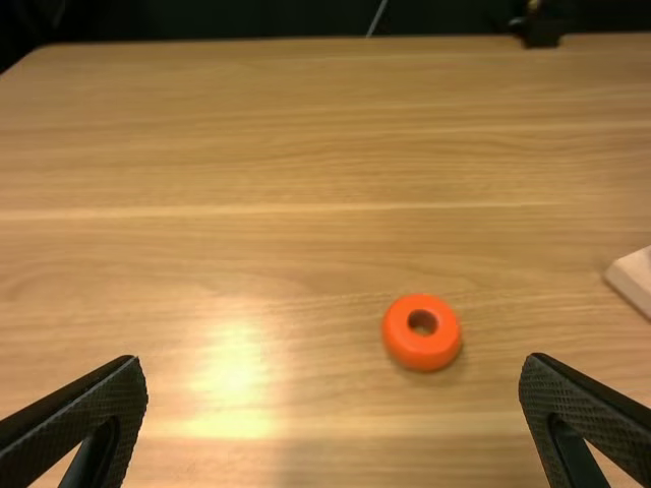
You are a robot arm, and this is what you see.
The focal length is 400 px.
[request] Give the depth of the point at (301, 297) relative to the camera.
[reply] Approx. 9.9 inches
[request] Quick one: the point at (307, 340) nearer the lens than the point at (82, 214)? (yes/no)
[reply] Yes
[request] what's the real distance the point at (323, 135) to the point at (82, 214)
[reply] Approx. 8.5 inches
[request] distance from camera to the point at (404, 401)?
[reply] Approx. 8.0 inches
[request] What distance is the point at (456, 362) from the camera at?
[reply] Approx. 8.6 inches
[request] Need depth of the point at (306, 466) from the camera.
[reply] Approx. 7.2 inches
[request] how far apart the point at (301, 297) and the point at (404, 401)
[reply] Approx. 3.4 inches
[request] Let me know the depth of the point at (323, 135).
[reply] Approx. 14.9 inches
